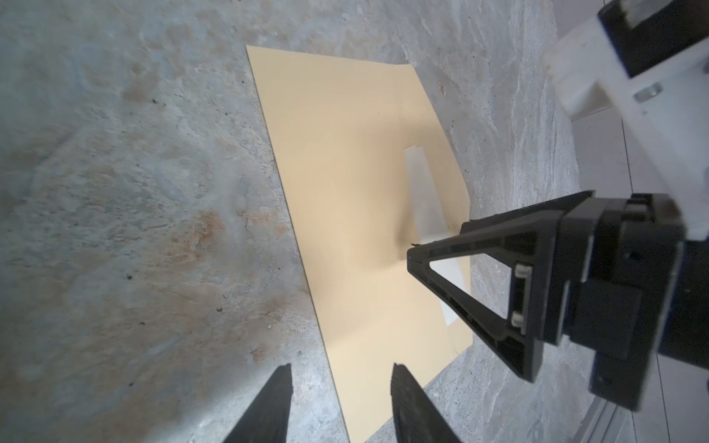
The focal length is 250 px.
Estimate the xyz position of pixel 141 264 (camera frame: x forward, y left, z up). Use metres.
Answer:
(0.102, 0.083, -0.011)

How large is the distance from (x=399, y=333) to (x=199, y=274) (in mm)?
130

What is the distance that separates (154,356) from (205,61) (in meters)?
0.127

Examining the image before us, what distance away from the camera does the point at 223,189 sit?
0.394 ft

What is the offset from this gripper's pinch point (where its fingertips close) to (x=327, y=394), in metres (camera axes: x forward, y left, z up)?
(0.047, 0.008, -0.033)

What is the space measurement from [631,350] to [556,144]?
1.245 feet

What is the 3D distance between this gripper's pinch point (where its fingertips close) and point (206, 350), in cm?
6.3

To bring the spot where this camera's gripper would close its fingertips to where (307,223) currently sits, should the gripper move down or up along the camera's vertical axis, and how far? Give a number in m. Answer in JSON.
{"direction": "up", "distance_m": 0.057}

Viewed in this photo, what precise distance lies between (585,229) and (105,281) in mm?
178

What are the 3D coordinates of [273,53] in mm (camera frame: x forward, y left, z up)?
(139, 39, 96)

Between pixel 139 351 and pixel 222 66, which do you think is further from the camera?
pixel 222 66

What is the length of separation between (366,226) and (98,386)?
0.464 feet

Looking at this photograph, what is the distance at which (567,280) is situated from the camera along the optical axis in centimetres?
9.1

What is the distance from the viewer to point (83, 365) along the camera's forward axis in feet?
0.298

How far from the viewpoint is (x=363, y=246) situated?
0.529ft

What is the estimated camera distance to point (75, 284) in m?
0.091

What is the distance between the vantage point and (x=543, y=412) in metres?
0.281

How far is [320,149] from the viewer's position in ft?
0.490

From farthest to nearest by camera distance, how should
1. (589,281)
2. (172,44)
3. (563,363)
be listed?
(563,363)
(172,44)
(589,281)

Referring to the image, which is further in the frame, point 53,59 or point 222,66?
point 222,66

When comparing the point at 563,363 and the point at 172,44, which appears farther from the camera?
the point at 563,363

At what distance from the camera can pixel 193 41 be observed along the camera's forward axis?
0.118 meters

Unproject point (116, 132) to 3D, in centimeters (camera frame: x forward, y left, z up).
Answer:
(10.1, 9.2, 4.0)

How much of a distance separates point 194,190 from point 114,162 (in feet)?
0.095

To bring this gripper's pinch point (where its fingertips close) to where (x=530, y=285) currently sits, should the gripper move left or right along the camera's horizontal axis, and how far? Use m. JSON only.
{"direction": "right", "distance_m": 0.077}

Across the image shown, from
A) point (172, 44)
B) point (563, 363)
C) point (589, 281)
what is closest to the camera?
point (589, 281)

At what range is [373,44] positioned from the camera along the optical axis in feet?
0.592
